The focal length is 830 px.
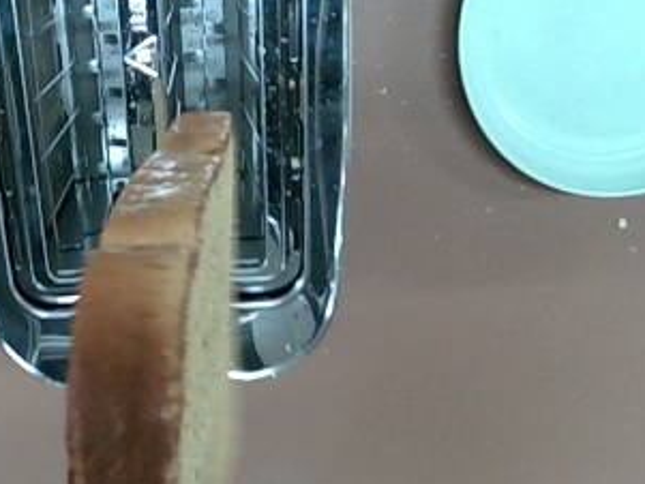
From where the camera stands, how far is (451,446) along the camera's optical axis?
597 mm

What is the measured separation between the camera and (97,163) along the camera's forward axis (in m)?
0.325

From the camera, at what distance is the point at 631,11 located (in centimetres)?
50.4

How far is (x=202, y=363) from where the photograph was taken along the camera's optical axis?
149 millimetres

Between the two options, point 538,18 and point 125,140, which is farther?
point 538,18

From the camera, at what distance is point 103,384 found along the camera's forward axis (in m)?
0.126

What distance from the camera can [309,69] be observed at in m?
0.308

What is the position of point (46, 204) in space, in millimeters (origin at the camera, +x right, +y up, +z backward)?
(-108, 15, -313)

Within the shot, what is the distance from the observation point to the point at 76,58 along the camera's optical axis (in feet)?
1.029

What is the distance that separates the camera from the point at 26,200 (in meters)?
0.306

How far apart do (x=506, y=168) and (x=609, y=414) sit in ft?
0.654

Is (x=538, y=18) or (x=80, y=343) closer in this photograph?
(x=80, y=343)

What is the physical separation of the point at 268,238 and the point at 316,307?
0.120 feet

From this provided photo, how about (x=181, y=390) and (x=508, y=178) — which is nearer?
(x=181, y=390)

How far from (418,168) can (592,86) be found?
108 mm

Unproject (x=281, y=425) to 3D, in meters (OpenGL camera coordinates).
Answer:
(-0.029, -0.126, -0.570)

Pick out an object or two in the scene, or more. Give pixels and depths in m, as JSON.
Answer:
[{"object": "toaster", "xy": [138, 39], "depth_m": 0.293}, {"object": "bread slice", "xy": [153, 360], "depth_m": 0.127}]

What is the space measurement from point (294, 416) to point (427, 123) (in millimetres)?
214
